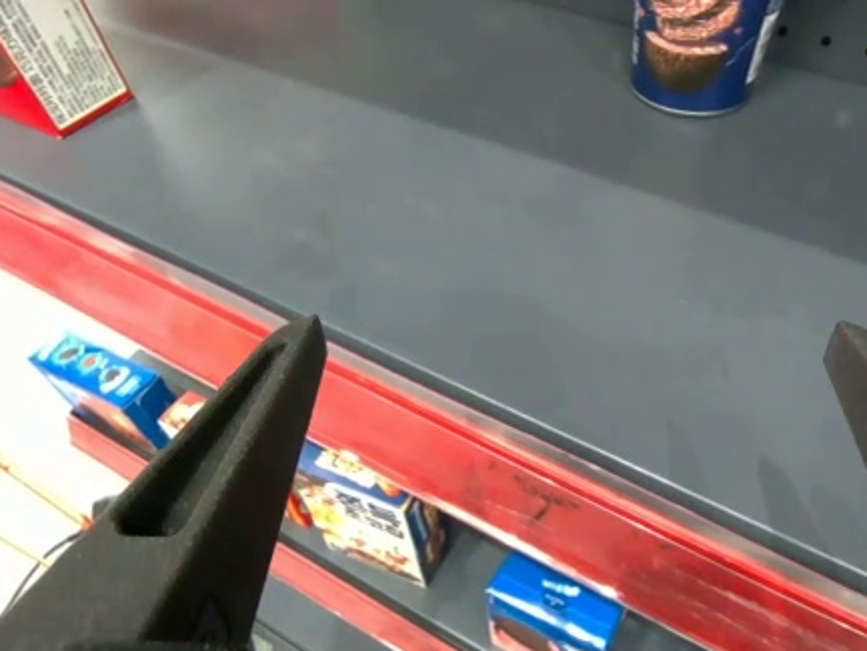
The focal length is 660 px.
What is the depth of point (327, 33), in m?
0.41
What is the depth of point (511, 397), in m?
0.26
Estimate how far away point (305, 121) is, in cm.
35.7
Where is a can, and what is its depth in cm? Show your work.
Location: (699, 49)
Edge pixels: (633, 58), (763, 58)
Size in pixels = 763 − 633 = 130 px
Physical size ≈ 7.0 cm
Depth = focal length × physical size ÷ size in pixels = 660 × 7.0 ÷ 130 = 35.5 cm
